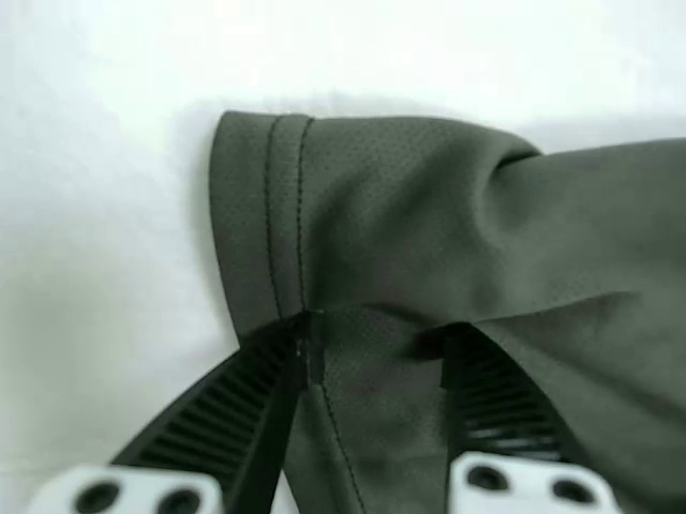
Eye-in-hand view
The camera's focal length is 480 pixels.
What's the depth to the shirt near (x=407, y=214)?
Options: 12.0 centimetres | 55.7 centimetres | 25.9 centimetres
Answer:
12.0 centimetres
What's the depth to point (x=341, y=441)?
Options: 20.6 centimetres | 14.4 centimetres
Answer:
14.4 centimetres
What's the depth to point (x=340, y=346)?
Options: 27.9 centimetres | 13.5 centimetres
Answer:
13.5 centimetres
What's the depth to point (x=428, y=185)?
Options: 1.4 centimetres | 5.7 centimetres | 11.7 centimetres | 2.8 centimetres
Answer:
11.7 centimetres
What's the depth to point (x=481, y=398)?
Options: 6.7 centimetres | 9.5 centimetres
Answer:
9.5 centimetres
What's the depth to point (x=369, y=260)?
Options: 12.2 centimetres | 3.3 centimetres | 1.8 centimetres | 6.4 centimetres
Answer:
12.2 centimetres
